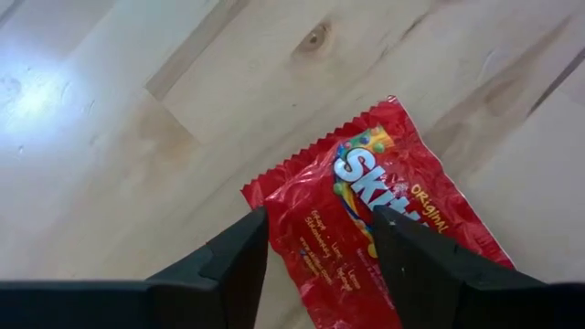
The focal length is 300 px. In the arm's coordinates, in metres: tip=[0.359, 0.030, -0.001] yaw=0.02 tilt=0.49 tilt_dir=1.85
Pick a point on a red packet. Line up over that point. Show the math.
Red packet: at (368, 167)
Going straight down, the gripper lands at: (322, 218)
Gap right in the picture ≈ 0.017 m
Gap up in the picture ≈ 0.018 m
Picture right, in the arm's axes = (cos(yaw), sin(yaw)) = (cos(0.02), sin(0.02)) = (1.000, 0.020)
Picture up, in the arm's axes = (-sin(yaw), cos(yaw)) = (-0.020, 1.000)
Move = gap right × picture right + gap up × picture up = 0.017 × (1.000, 0.020) + 0.018 × (-0.020, 1.000) = (0.017, 0.018) m
Goal = tip + move = (0.359, 0.030) + (0.017, 0.018) = (0.376, 0.048) m
Distance to move = √(0.017² + 0.018²) = 0.025 m
Lined up to begin with (within 0.02 m)? 0.025 ≥ 0.02, so no
